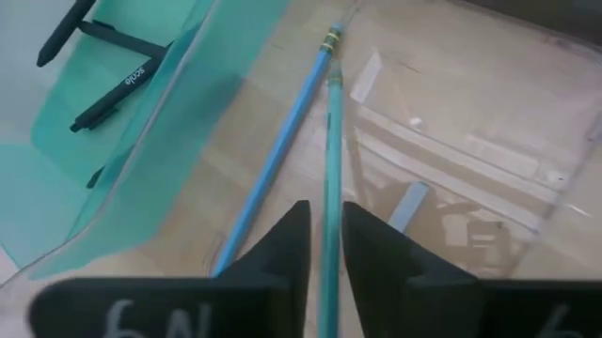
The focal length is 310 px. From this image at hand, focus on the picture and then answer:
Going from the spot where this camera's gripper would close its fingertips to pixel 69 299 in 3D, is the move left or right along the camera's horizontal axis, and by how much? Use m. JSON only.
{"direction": "left", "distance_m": 0.036}

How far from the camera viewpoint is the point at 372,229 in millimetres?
81

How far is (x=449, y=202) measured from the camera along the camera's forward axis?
15.7 cm

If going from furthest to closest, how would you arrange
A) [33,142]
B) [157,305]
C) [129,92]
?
[33,142]
[129,92]
[157,305]

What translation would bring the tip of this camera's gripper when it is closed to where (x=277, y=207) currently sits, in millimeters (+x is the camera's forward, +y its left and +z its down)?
(78, 24, 5)

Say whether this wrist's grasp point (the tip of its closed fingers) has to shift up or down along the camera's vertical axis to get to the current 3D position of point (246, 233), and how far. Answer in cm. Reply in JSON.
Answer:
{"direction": "down", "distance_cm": 2.2}

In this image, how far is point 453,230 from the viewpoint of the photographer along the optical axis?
0.155 metres

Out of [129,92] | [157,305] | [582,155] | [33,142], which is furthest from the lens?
[33,142]

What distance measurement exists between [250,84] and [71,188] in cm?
17.2

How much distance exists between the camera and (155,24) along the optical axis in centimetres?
23.6

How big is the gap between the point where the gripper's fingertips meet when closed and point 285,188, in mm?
80

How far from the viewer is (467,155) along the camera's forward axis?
0.515ft

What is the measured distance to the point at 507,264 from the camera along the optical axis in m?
0.146

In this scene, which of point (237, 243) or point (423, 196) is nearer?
point (423, 196)

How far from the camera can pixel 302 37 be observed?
7.71 inches

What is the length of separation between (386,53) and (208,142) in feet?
0.418

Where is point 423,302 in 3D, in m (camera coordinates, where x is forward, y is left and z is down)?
(0.051, -0.021, 0.022)

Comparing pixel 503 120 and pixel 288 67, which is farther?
pixel 288 67

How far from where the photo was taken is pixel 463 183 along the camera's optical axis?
156mm

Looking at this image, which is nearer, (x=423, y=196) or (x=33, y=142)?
(x=423, y=196)

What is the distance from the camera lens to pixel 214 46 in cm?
15.5

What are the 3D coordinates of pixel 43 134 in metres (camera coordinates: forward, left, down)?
(0.262, 0.222, -0.030)

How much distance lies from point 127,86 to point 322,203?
172mm

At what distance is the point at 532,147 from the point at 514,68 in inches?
1.66

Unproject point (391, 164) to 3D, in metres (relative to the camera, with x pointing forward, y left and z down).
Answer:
(0.169, -0.051, -0.003)

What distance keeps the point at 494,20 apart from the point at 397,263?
0.531ft

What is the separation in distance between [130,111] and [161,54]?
51mm
